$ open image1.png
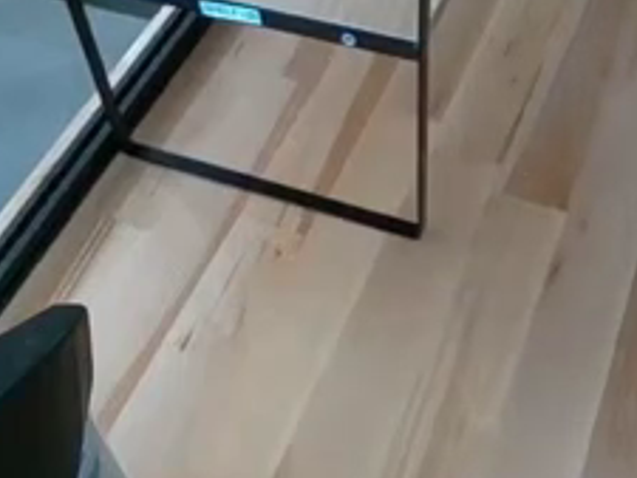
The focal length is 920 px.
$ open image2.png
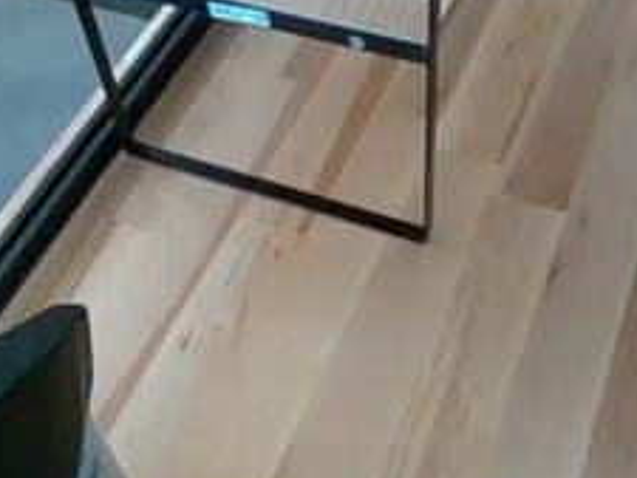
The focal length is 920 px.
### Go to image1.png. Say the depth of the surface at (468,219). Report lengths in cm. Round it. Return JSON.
{"estimate_cm": 53}

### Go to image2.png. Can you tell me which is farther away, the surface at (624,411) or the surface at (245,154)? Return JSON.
{"estimate": "surface at (245,154)"}

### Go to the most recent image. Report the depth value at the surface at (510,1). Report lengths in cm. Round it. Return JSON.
{"estimate_cm": 64}

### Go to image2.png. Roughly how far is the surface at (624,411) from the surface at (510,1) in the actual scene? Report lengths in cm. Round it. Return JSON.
{"estimate_cm": 31}

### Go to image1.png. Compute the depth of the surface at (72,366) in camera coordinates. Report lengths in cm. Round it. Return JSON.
{"estimate_cm": 10}

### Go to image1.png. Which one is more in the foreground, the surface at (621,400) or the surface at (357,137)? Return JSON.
{"estimate": "surface at (621,400)"}

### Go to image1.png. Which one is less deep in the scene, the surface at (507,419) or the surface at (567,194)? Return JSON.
{"estimate": "surface at (507,419)"}

